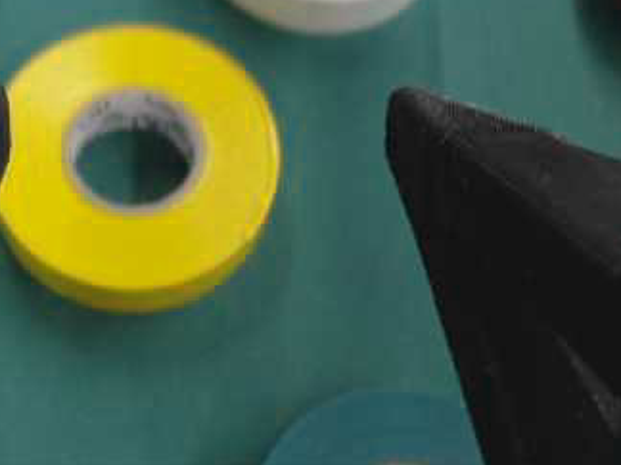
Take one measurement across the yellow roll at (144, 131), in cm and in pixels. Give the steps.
Physical size ≈ 7.5 cm
Opposite edges: (125, 311), (155, 28)
Apparent size = √((155 - 125)² + (311 - 28)²) = 285 px
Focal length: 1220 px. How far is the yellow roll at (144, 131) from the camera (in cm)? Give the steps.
Distance from the camera = focal length × physical size / apparent size = 1220 × 7.5 / 285 = 32.1 cm
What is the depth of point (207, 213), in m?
0.300
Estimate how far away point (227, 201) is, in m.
0.302
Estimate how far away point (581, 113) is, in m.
0.345
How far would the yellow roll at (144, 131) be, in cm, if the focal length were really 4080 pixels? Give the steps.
Distance from the camera = focal length × physical size / apparent size = 4080 × 7.5 / 285 = 107.4 cm
